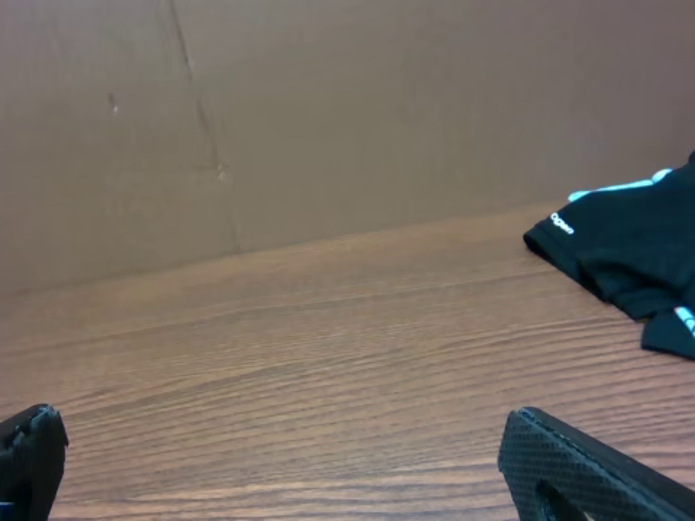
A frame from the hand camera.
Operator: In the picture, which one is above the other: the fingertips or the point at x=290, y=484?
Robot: the fingertips
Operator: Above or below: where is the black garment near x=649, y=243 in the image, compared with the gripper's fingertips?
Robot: above
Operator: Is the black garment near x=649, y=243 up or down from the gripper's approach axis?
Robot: down
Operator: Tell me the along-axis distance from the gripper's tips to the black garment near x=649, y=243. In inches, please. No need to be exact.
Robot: about 12 inches
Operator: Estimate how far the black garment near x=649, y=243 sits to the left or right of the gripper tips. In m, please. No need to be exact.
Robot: right: 0.31 metres
